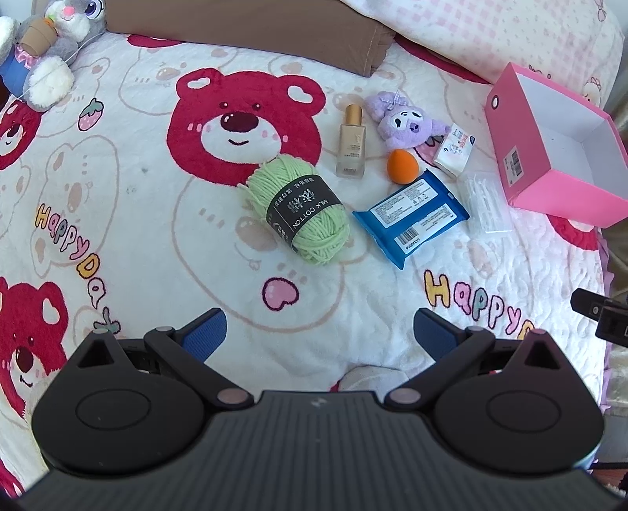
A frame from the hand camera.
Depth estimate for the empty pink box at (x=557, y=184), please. approx. 27.9 centimeters
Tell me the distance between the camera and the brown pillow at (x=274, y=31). approx. 39.0 centimeters
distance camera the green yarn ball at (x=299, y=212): approx. 26.9 centimeters
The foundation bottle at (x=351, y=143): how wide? approx. 3.2 centimeters
